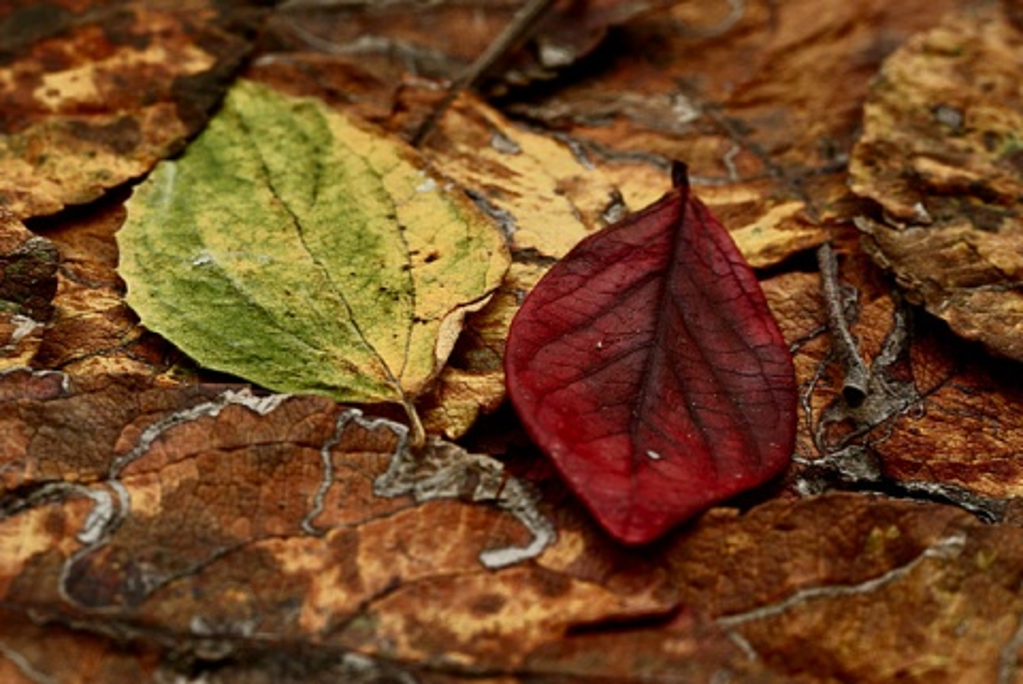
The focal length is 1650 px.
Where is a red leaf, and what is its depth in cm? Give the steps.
Location: (655, 369)
Opposite edges: (663, 531), (676, 165)
Size in pixels = sqrt((676 - 663)**2 + (531 - 165)**2) = 366 px
Actual size ~ 4.1 cm
Distance = focal length * actual size / size in pixels = 1650 * 4.1 / 366 = 18.5 cm
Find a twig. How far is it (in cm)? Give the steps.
Location: (840, 331)
Opposite edges: (823, 243), (859, 403)
Size in pixels = sqrt((859 - 823)**2 + (403 - 243)**2) = 164 px
Actual size ~ 1.9 cm
Distance = focal length * actual size / size in pixels = 1650 * 1.9 / 164 = 19.1 cm
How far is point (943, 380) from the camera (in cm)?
19.8
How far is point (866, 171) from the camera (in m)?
0.22
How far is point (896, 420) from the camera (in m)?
0.19
